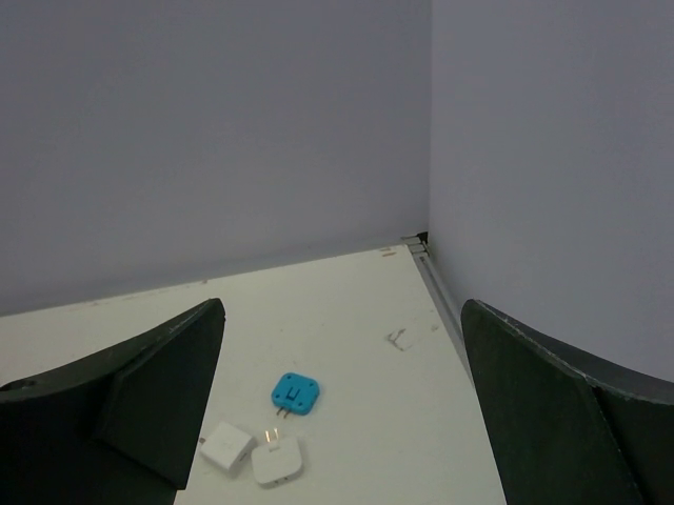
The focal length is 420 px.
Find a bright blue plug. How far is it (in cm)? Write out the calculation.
Location: (296, 394)
Endpoints: (276, 385), (315, 400)
Span in pixels = √((315 - 276)² + (400 - 385)²) = 42 px
True span ≈ 6.6 cm
Distance from the camera = focal length · true span / span in pixels = 420 · 6.6 / 42 = 66.0 cm
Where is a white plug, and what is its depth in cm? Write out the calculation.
Location: (277, 460)
Endpoints: (252, 461), (299, 452)
Span in pixels = √((299 - 252)² + (461 - 452)²) = 48 px
True span ≈ 6.4 cm
Distance from the camera = focal length · true span / span in pixels = 420 · 6.4 / 48 = 56.0 cm
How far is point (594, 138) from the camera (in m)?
0.370
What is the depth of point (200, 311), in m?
0.128
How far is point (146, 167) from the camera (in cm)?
76.4
